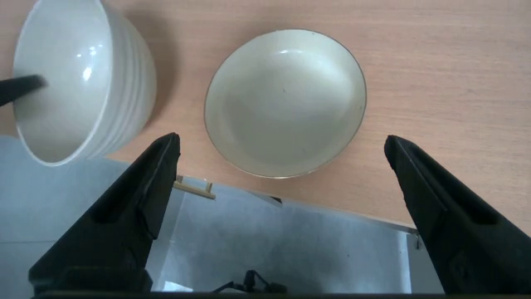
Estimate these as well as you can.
Q1. Is the bowl at (286, 100)'s width under 28 centimetres? Return a boolean.
A1. True

Q2. How far into the scene is the bowl at (286, 100), counting from the camera in centimetres? Reply in plain English.
A2. Roughly 28.7 centimetres.

